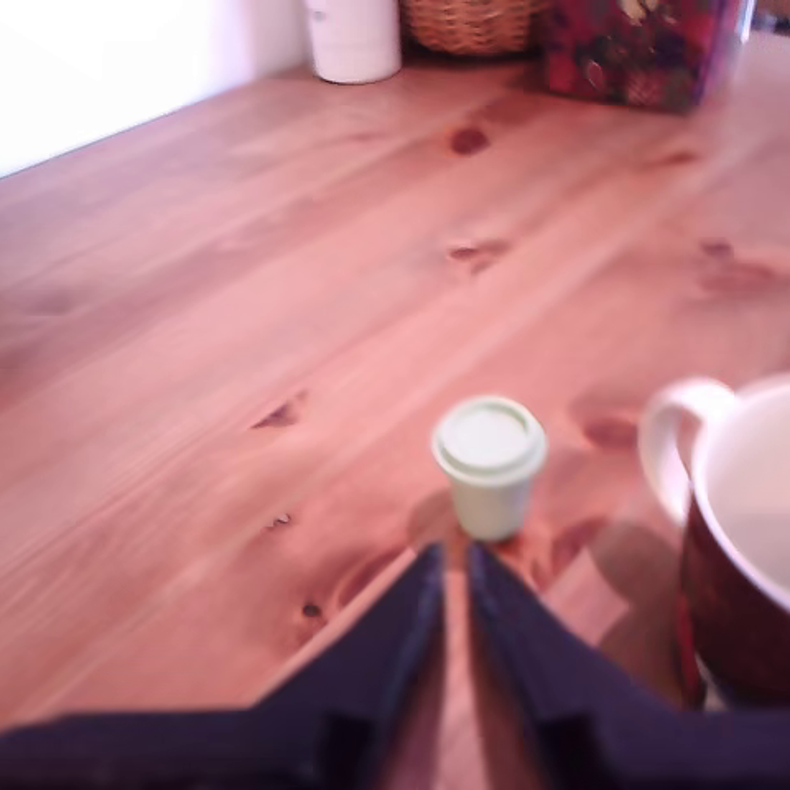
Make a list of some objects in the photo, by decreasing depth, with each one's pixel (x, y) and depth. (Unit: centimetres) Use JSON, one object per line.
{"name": "white canister", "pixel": [354, 41], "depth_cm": 56.2}
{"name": "dark red floral box", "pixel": [664, 55], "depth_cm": 48.6}
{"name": "white canister", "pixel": [491, 450], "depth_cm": 23.3}

